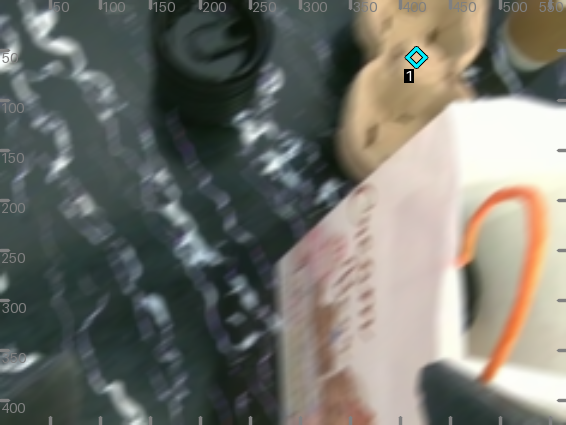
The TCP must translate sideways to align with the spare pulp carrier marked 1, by 12.6 centimetres to the right.
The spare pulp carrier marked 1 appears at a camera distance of 47.1 centimetres.
